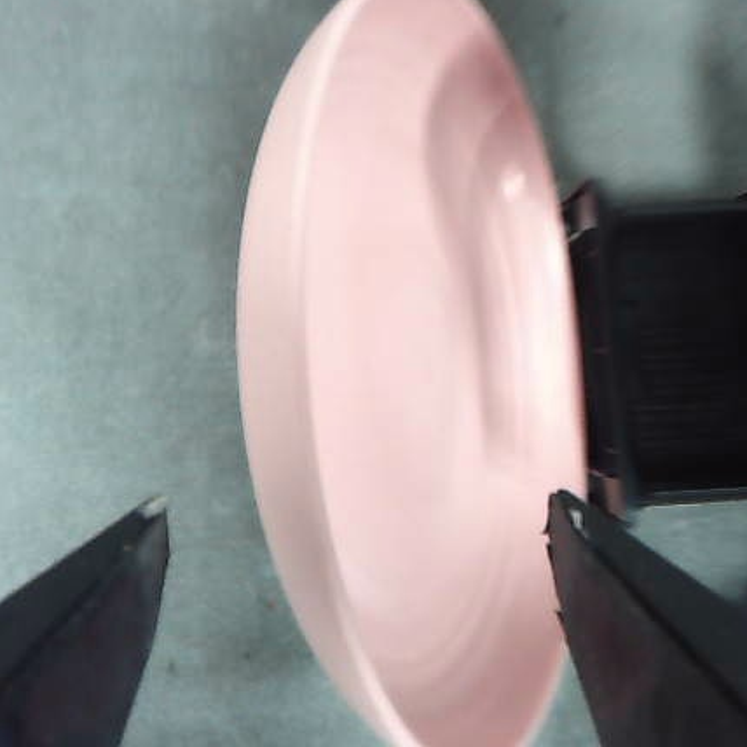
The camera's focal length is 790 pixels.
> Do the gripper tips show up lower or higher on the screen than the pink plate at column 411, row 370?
lower
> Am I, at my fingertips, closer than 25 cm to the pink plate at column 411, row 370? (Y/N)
Y
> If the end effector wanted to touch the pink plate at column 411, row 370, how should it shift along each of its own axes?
right by 1.5 cm, down by 2.7 cm, forward by 12.1 cm
